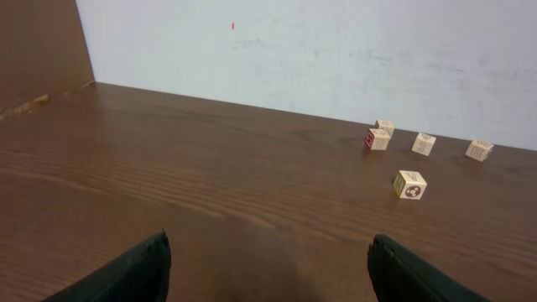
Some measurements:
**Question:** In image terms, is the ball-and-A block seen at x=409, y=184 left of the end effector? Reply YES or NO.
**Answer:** NO

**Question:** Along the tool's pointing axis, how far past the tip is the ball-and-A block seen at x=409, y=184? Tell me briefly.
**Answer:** 24.6 centimeters ahead.

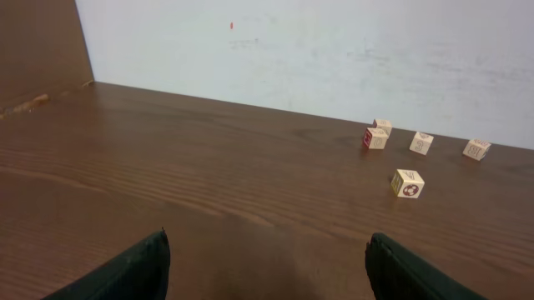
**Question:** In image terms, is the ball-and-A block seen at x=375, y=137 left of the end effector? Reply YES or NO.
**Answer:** NO

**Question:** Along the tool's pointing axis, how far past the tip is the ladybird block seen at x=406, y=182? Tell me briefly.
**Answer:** 24.6 centimeters ahead.

